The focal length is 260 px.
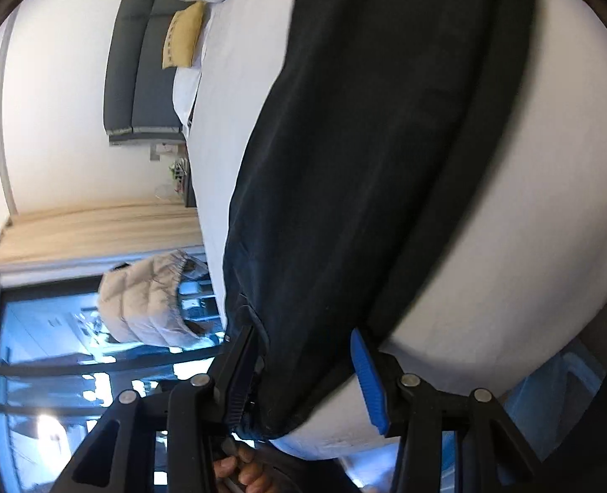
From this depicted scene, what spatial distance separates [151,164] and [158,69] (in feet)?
3.099

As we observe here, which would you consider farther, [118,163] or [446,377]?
[118,163]

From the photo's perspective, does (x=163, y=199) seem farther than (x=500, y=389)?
Yes

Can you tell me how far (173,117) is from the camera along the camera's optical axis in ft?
5.705

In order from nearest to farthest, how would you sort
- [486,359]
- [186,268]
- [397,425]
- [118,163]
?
[397,425] < [486,359] < [186,268] < [118,163]

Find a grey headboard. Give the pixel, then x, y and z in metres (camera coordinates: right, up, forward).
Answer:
(143, 71), at (-1.225, 1.362, 1.355)

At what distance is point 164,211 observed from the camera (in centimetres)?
217.1

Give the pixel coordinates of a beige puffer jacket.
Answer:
(147,301)

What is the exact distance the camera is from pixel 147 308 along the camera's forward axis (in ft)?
3.735

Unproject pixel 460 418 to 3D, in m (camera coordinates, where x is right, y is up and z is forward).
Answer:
(0.050, -0.054, 0.057)

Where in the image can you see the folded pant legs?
[377, 151]

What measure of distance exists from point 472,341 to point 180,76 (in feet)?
5.902

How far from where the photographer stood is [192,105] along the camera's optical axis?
4.046 ft

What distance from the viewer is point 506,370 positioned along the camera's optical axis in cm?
7.8

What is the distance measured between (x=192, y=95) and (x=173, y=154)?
1.055 metres

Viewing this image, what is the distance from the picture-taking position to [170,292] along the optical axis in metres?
1.212

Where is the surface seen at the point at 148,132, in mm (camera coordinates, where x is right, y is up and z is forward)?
(-1295, 970, 1732)

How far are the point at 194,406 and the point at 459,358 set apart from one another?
115 mm

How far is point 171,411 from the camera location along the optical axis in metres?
0.057

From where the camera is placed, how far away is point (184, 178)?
209.8cm
